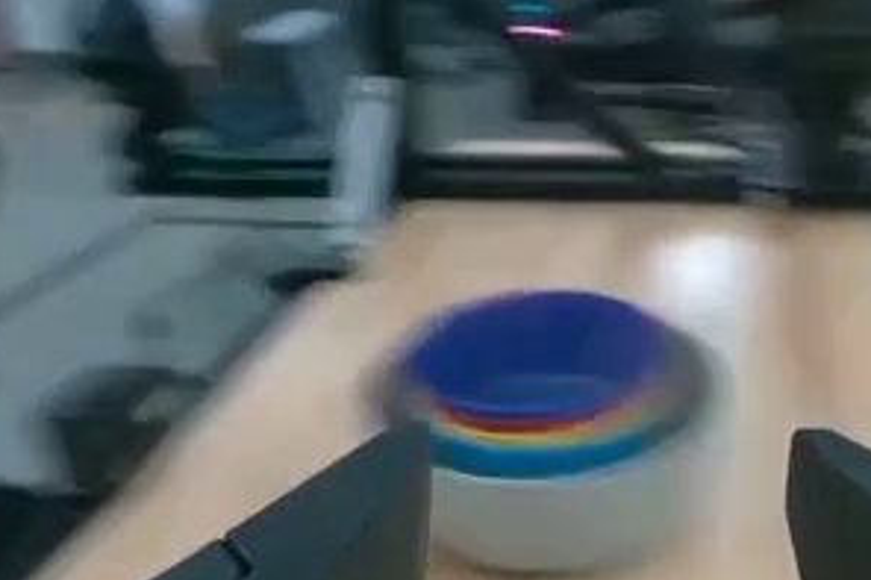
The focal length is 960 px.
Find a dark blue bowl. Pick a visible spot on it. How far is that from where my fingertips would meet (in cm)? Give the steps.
Where the fingertips would meet: pixel (630, 462), depth ≈ 10.9 cm
Dark blue bowl: pixel (537, 354), depth ≈ 45.8 cm
Forward = object depth − fingertip depth = 45.8 − 10.9 = 34.9 cm
Right of the fingertips ≈ -1.1 cm
Down from the fingertips ≈ 0.8 cm
Total distance = √(forward² + right² + down²) = √(34.9² + (-1.1)² + 0.8²) = 34.9 cm
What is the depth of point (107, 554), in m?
0.421
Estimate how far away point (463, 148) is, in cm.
90.7
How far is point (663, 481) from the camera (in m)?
0.375
